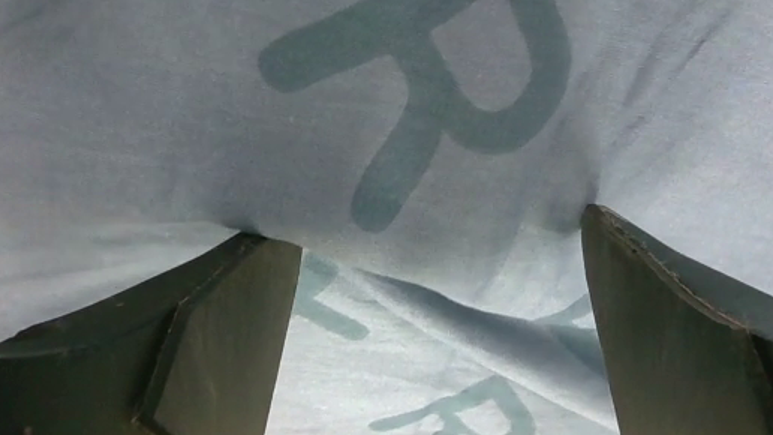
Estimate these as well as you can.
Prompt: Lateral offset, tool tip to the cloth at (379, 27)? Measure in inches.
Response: 0.5 to the left

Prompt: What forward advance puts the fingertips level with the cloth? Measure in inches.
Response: 0.4

